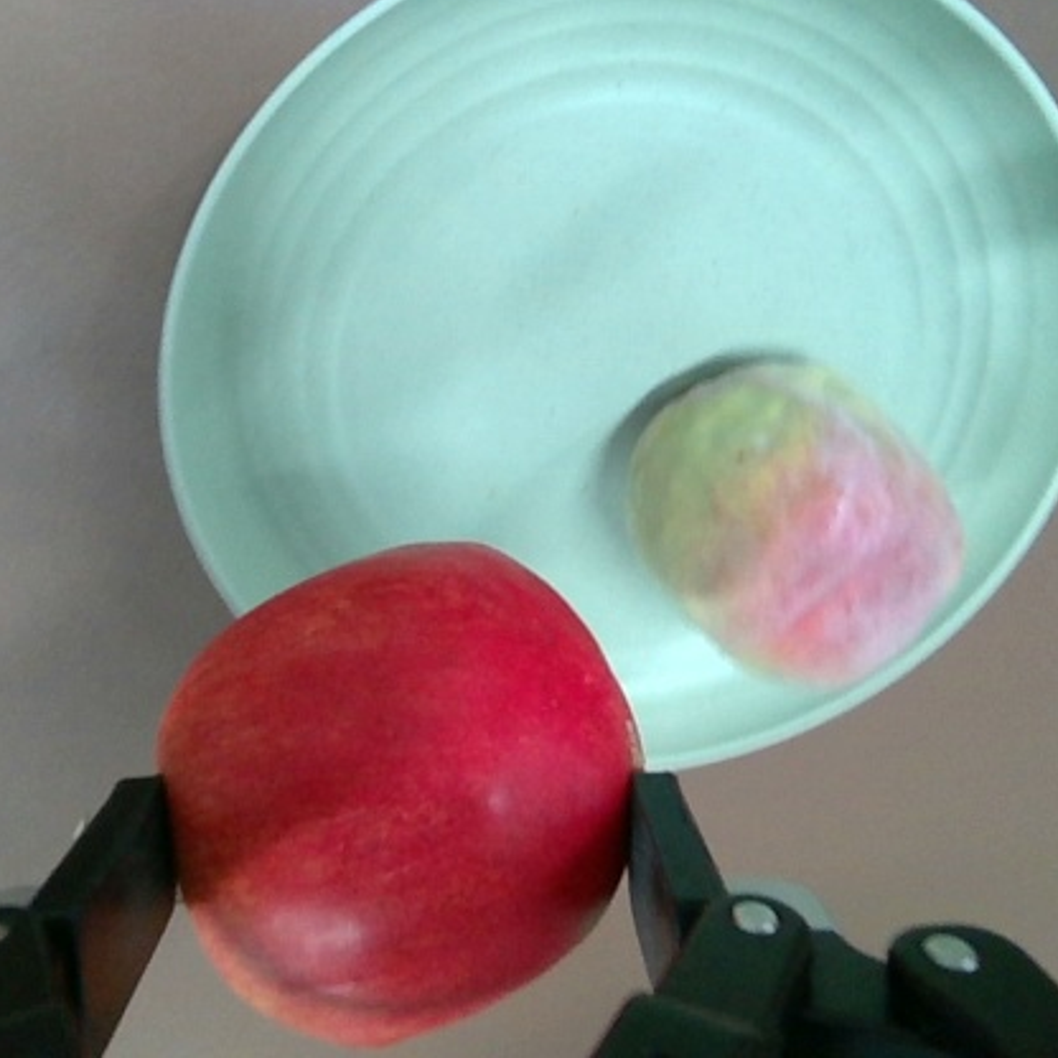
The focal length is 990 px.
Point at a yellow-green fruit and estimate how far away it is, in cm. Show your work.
Pixel: (797, 517)
Opposite edges: (676, 398), (904, 644)
Apparent size = √((904 - 676)² + (644 - 398)²) = 335 px
Real size ≈ 8.1 cm
Depth = focal length × real size / apparent size = 990 × 8.1 / 335 = 23.9 cm
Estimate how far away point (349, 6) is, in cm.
22.2
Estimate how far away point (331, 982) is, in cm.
13.1
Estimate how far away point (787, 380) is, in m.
0.251
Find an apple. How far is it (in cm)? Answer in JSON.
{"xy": [400, 782], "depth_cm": 13.2}
